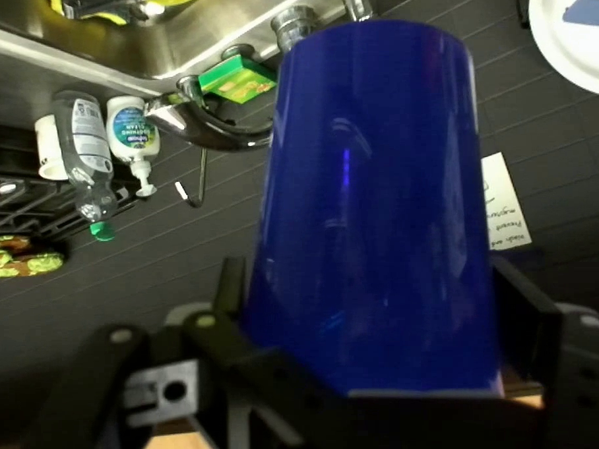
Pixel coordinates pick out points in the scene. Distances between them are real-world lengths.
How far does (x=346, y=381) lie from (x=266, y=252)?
0.136ft

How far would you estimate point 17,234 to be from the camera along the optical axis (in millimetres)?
941

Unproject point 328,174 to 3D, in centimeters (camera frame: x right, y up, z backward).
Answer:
(0.7, 1.3, -12.9)

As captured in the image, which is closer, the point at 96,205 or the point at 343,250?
the point at 343,250

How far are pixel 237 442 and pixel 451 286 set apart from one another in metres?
0.062

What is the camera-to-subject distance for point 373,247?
0.120 m

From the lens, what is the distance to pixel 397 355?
0.369 ft

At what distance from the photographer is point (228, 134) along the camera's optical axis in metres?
0.509

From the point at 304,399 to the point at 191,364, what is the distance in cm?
3.7

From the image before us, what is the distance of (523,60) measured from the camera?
2.068 ft

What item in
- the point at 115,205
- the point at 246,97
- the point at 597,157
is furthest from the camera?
the point at 246,97

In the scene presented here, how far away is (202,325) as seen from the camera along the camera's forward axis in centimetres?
11.4

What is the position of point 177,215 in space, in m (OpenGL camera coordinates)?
(-0.233, 0.016, -0.912)

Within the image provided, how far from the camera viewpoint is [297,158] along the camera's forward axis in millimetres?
135

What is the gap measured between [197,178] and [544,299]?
79.4 centimetres

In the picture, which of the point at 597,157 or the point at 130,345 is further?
the point at 597,157

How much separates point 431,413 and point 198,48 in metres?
0.717

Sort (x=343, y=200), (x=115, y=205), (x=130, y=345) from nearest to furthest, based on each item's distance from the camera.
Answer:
(x=130, y=345) → (x=343, y=200) → (x=115, y=205)

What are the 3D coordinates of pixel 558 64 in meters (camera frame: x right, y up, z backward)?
(0.299, 0.185, -0.579)

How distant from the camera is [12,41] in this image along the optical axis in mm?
552

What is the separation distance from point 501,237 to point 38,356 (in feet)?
3.343

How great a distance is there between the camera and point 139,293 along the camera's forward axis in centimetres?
96.1
